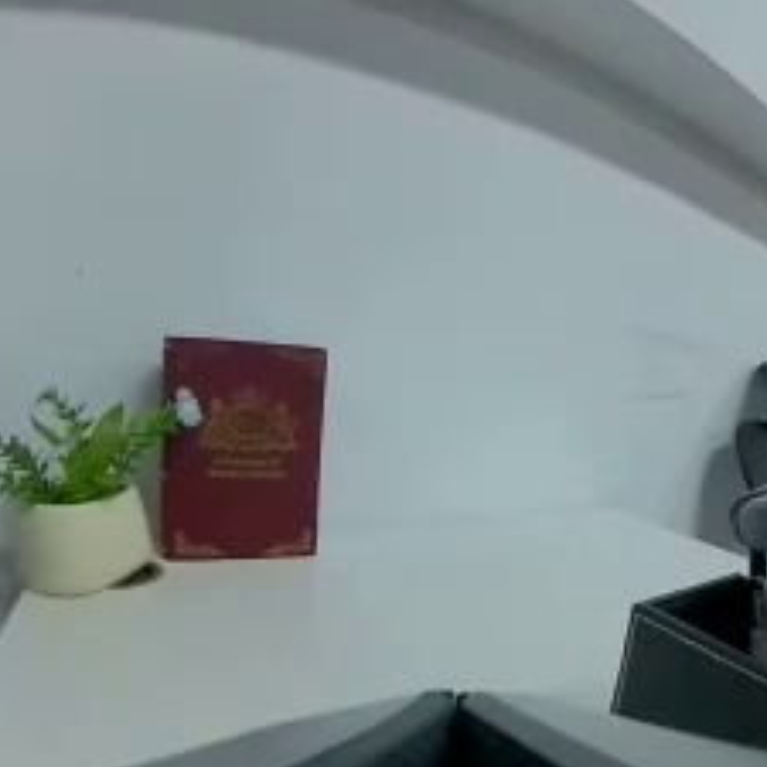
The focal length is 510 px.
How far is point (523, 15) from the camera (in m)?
0.594
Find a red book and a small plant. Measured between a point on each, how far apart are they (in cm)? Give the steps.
Red book: at (240, 482), depth ≈ 49.0 cm
Small plant: at (83, 455), depth ≈ 40.1 cm
Difference in the image plane ≈ 12.0 cm
Depth difference = 49.0 - 40.1 = 8.9 cm
Distance = sqrt(difference in the image plane^2 + depth difference^2) = sqrt(12.0^2 + 8.9^2) = 14.9 cm
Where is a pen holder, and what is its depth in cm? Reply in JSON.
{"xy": [686, 673], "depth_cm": 18.6}
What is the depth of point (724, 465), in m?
1.057
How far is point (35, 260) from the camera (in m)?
0.413
